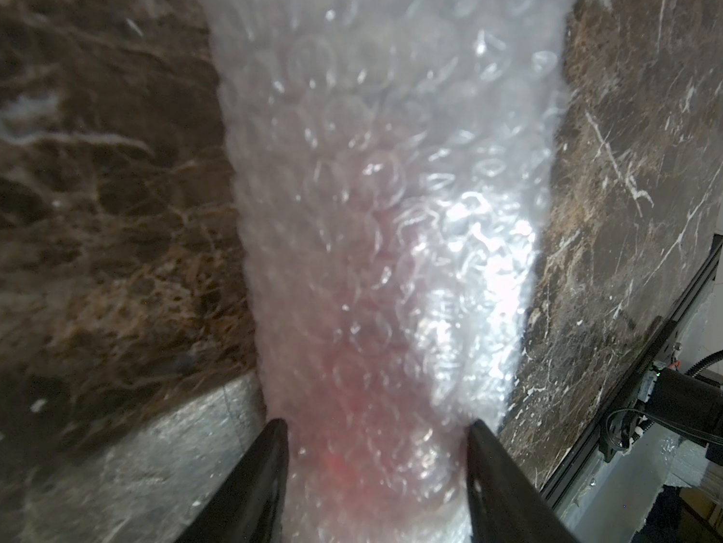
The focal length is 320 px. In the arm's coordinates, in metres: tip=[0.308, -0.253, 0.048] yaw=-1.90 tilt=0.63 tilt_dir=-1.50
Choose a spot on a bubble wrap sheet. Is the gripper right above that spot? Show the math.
Bubble wrap sheet: at (408, 44)
Spot straight below the gripper: (373, 436)
Offset right in the picture ~ -0.001 m
Offset up in the picture ~ 0.094 m
Picture right, in the arm's axes = (cos(yaw), sin(yaw)) = (cos(-1.90), sin(-1.90)) = (-0.323, -0.946)
Picture up, in the arm's axes = (-sin(yaw), cos(yaw)) = (0.946, -0.323)
Move = offset right * picture right + offset up * picture up = -0.001 * (-0.323, -0.946) + 0.094 * (0.946, -0.323) = (0.089, -0.029) m
New position = tip + move = (0.308, -0.253) + (0.089, -0.029) = (0.397, -0.282) m
Distance to move = sqrt(0.089**2 + (-0.029)**2) = 0.094 m
Lined up (within 0.02 m)? 0.094 >= 0.02, so no
